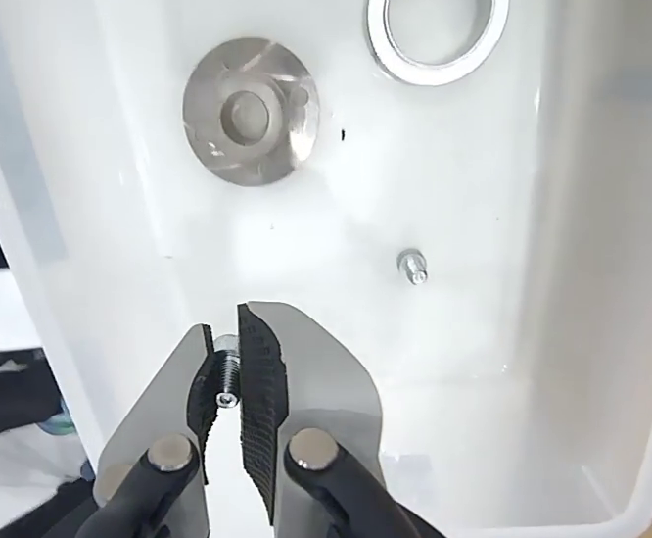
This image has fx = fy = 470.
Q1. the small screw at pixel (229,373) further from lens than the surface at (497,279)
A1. No.

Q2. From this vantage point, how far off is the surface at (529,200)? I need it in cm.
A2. ~21.9 cm.

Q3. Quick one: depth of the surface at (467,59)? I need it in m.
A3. ~0.188 m.

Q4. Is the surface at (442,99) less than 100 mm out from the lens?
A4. No.

